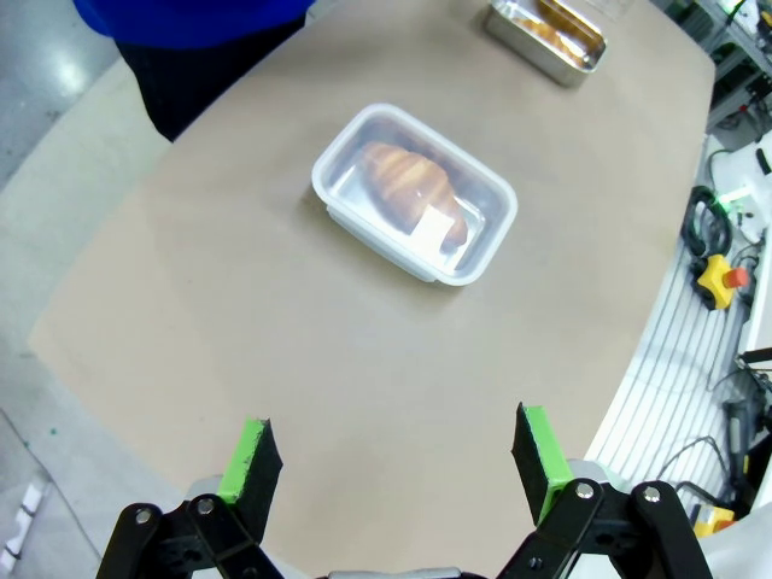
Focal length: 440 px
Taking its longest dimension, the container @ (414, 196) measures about 7.7 inches.
